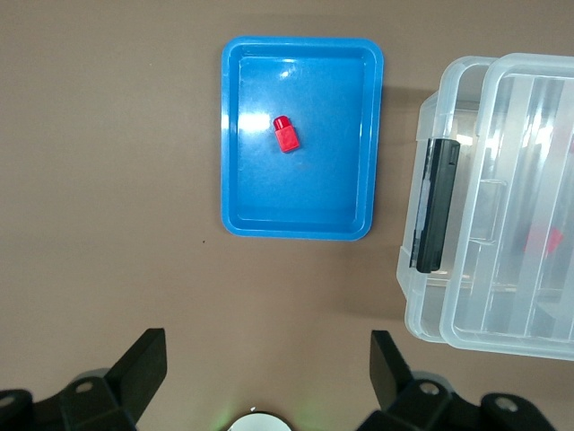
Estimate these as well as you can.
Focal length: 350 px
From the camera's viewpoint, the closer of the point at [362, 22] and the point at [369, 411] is the point at [362, 22].
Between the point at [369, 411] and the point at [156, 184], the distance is 612 mm.
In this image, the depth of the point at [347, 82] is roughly 590 mm.
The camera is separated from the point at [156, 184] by 633 mm.
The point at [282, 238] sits 643 mm from the camera.
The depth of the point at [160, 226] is 647 mm.
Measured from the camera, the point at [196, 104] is 606 mm away.
